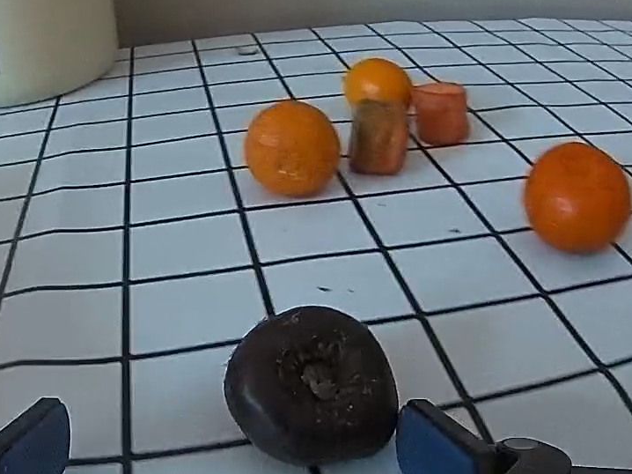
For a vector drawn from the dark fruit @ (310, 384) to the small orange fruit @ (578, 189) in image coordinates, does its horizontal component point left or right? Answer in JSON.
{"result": "right"}

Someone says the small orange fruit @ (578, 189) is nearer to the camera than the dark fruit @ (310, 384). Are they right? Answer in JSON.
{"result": "no"}

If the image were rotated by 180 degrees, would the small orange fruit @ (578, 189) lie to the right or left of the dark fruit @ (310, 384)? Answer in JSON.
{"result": "left"}

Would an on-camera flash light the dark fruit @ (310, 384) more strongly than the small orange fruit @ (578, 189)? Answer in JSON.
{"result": "yes"}

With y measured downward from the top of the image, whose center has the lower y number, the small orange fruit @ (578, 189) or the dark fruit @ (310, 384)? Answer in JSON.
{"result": "the small orange fruit"}

